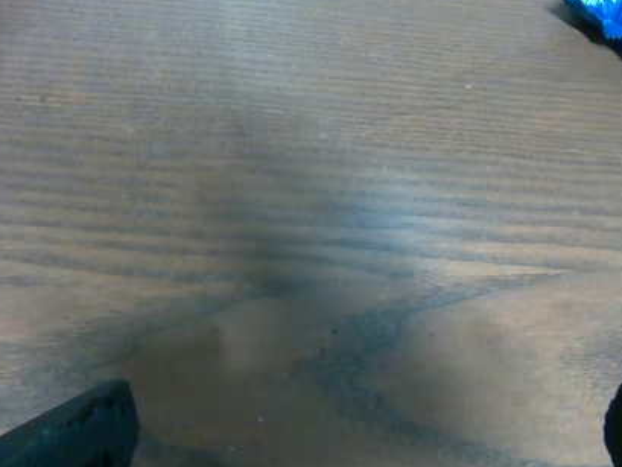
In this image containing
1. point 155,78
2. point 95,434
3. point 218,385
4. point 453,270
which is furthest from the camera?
point 155,78

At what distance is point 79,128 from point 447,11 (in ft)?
0.615

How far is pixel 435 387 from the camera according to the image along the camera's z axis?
0.573 ft

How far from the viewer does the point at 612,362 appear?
181mm

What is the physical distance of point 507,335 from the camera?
0.602 ft

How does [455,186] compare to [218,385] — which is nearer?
[218,385]

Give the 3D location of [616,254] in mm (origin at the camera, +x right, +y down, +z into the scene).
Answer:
(133, 9, 201)

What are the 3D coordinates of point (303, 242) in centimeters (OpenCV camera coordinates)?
(-0.2, 0.4, 19.5)

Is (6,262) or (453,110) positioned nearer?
(6,262)

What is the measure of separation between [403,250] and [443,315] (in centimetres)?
3.0

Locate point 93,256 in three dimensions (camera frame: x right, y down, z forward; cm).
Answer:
(-7.8, 0.8, 18.9)

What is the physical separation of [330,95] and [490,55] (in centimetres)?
8.9

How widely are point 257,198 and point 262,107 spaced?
0.046 meters

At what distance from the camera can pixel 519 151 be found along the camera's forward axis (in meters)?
0.221

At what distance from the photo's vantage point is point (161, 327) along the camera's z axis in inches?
7.04

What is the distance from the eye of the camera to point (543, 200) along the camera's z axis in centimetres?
21.0

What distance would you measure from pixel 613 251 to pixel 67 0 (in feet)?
0.890

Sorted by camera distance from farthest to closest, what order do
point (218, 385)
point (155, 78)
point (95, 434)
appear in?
point (155, 78)
point (218, 385)
point (95, 434)

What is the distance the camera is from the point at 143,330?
0.178 meters

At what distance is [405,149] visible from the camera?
0.710ft

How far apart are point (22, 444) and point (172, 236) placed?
12.3cm

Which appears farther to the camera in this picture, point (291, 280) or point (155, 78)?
point (155, 78)

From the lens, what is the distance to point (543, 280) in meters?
0.194
